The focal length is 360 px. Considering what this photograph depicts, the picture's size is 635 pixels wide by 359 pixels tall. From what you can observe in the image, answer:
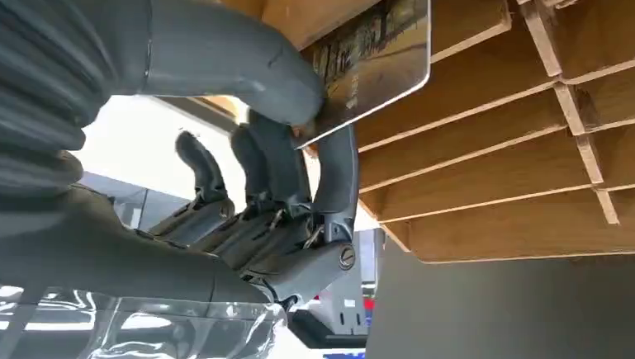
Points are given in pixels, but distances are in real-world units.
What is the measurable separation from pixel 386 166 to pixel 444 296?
0.147m

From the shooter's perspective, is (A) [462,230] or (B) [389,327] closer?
(A) [462,230]

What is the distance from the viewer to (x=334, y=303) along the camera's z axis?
4.588 ft

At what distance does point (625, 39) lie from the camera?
100mm

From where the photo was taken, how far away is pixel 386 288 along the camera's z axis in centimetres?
30.3

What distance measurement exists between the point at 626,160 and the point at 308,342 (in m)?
1.320

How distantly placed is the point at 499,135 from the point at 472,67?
0.028 meters

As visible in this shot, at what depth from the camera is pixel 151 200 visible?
261.8 cm

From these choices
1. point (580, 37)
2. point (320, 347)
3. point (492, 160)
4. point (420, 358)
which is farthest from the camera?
point (320, 347)

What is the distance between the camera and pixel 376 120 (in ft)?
0.527

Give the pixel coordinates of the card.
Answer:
(377, 53)

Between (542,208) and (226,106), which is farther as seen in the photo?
(226,106)

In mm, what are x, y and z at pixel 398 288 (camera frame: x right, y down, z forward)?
(67, 91, 296)

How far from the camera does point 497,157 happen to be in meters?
0.162

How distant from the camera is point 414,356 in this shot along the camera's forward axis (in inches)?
10.17

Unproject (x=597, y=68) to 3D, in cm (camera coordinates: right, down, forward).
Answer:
(8.2, -3.3, 10.2)

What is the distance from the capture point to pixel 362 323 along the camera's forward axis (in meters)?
1.427

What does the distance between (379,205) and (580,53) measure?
0.115 m
